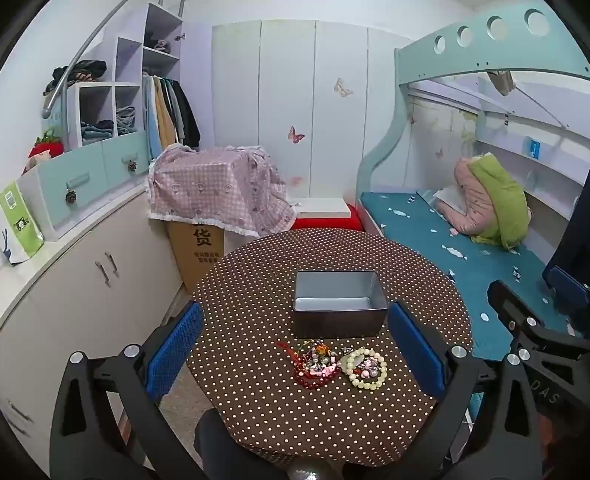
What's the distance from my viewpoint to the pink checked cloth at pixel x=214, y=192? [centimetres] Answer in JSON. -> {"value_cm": 104.5}
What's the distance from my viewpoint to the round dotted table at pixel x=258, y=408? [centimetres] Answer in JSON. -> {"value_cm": 23.9}
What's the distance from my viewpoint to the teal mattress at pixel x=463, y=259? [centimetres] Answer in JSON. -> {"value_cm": 97.6}
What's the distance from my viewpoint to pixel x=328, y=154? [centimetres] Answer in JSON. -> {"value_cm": 165.2}
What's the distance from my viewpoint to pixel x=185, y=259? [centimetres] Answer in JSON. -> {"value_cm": 126.7}
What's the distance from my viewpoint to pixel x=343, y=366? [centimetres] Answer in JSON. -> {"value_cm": 28.8}
